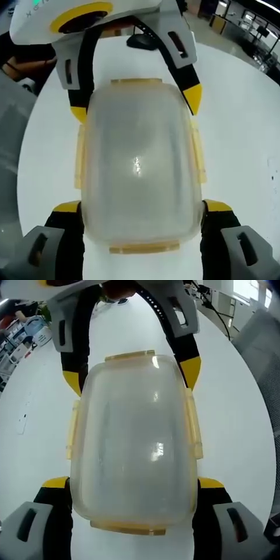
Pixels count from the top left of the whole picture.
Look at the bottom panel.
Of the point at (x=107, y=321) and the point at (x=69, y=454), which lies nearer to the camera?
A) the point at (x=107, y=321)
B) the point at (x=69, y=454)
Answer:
B
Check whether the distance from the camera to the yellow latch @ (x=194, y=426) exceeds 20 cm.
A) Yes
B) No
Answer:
B
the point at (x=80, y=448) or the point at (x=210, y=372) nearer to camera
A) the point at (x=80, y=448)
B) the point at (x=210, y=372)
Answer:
A
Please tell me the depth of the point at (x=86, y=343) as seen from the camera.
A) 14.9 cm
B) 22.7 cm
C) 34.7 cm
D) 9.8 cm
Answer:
D
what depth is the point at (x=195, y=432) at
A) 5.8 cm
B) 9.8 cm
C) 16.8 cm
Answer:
B
